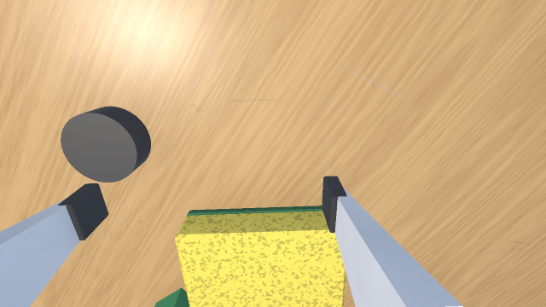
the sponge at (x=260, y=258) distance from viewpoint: 171 mm
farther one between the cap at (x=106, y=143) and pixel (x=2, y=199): pixel (x=2, y=199)
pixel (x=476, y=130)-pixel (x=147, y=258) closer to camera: pixel (x=476, y=130)
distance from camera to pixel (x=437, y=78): 159 mm
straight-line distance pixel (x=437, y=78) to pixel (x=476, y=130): 47 mm
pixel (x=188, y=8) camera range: 146 mm
